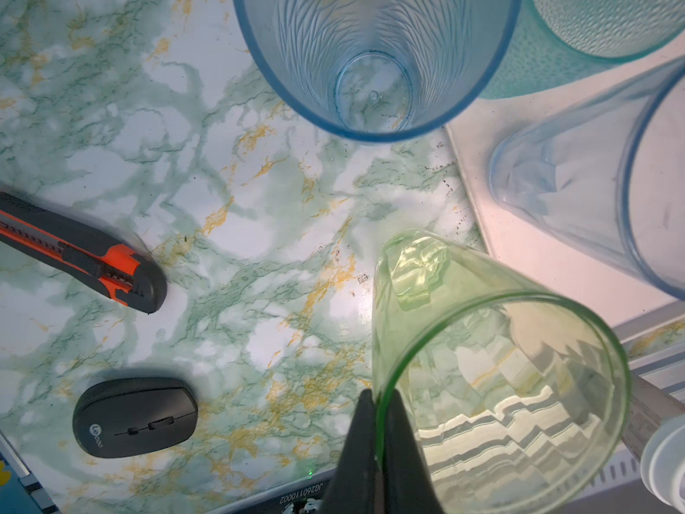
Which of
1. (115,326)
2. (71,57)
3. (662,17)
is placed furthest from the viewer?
(115,326)

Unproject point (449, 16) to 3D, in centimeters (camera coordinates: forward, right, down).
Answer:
(12.0, 4.8, -10.2)

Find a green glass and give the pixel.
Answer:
(501, 379)

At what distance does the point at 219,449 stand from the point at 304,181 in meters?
0.254

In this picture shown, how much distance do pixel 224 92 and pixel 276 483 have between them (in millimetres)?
335

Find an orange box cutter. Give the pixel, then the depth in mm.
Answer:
[58, 242], 250 mm

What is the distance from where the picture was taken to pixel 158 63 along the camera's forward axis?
220 millimetres

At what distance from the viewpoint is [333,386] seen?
27.7 centimetres

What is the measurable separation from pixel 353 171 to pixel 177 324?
0.644 ft

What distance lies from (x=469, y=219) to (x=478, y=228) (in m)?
0.011

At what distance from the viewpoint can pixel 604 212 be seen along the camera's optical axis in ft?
0.297

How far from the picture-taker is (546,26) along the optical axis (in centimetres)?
9.3

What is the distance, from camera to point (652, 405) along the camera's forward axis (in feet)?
0.675

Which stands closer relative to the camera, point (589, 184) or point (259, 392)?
point (589, 184)

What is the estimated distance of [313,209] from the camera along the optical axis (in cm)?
23.7

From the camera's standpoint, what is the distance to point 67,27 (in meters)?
0.220

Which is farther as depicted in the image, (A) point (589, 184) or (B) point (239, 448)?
(B) point (239, 448)

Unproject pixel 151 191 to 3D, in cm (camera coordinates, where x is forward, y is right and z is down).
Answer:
(24.6, -14.7, -4.9)

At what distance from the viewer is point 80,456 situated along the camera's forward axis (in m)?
0.318
